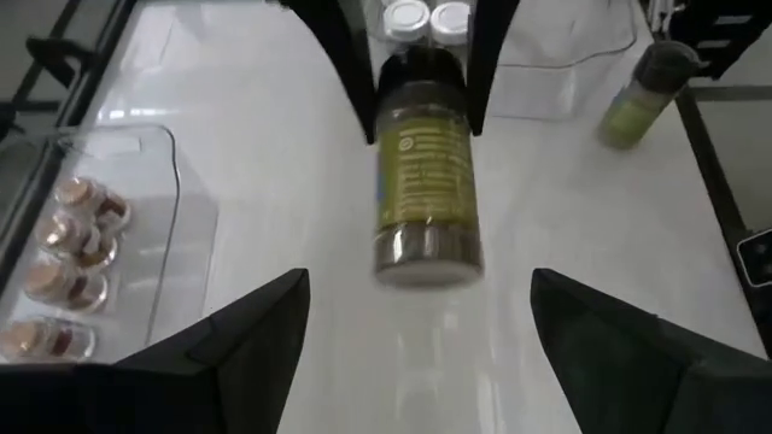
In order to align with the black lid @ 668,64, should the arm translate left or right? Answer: Right.
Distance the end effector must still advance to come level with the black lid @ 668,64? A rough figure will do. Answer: 27 centimetres.
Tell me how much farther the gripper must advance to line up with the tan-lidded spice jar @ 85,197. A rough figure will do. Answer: 26 centimetres.
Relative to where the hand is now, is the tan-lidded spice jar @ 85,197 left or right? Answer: Left.
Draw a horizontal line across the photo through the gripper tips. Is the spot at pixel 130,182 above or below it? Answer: Above.
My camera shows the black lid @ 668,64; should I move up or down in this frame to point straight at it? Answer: Up.
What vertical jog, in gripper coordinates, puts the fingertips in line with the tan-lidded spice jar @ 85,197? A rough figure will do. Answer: 5 centimetres down.
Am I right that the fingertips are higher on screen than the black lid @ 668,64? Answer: No.
